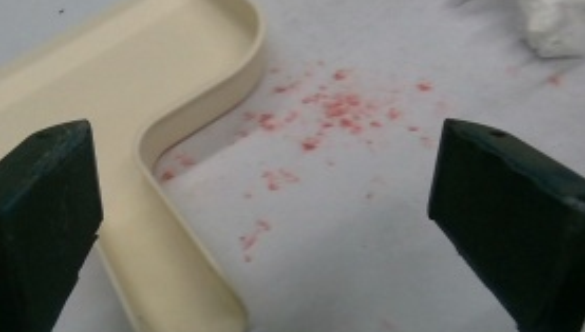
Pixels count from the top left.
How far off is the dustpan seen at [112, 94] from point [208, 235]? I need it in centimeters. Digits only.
8.4
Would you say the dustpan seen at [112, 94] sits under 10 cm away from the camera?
no
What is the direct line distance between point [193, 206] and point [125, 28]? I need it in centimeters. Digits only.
10.9
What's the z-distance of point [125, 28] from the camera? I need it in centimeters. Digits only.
21.5
